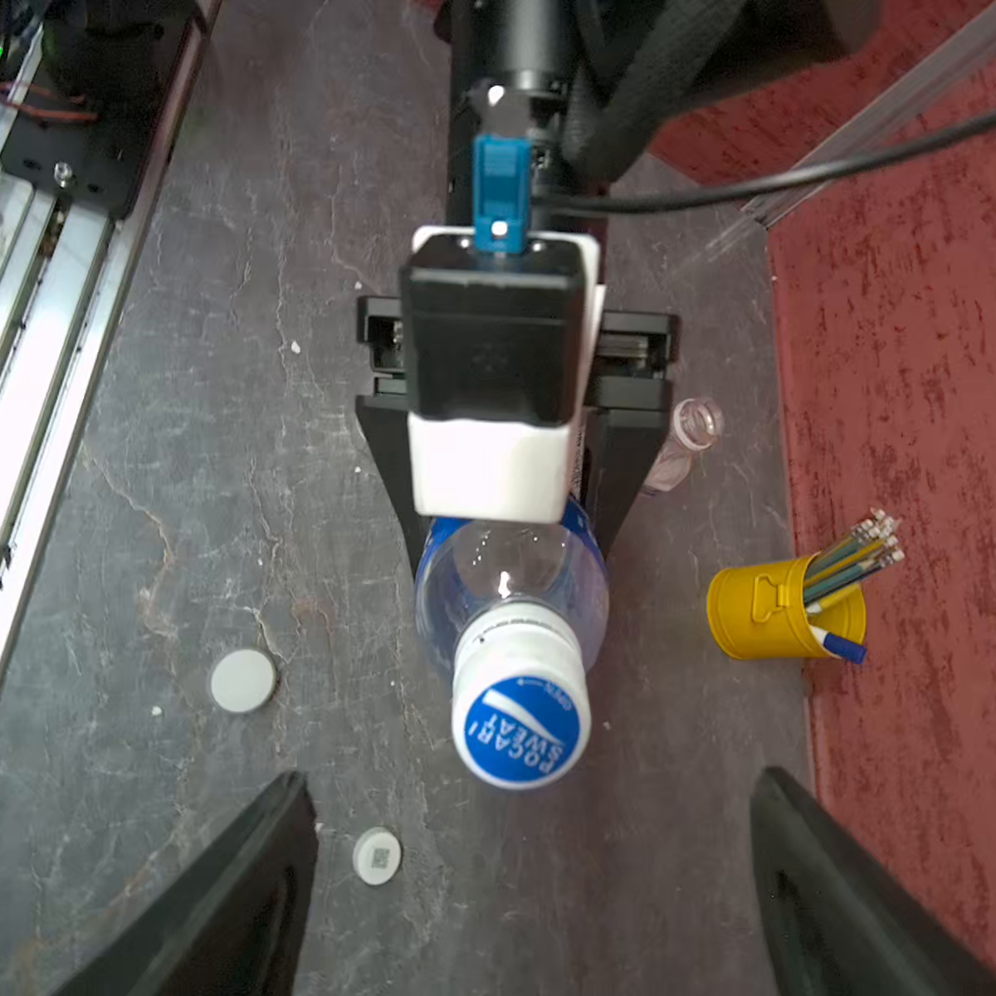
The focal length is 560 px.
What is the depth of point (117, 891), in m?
0.32
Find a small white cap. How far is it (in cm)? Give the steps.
Position in the image: (521, 703)
Edge pixels: (453, 695), (587, 695)
Size in the image = 587 - 453 = 134 px
Physical size ≈ 2.8 cm
Depth = focal length · physical size / size in the image = 560 · 2.8 / 134 = 11.7 cm
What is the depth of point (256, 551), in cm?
39.5
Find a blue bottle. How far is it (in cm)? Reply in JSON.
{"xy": [510, 596], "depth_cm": 14.3}
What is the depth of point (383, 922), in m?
0.38
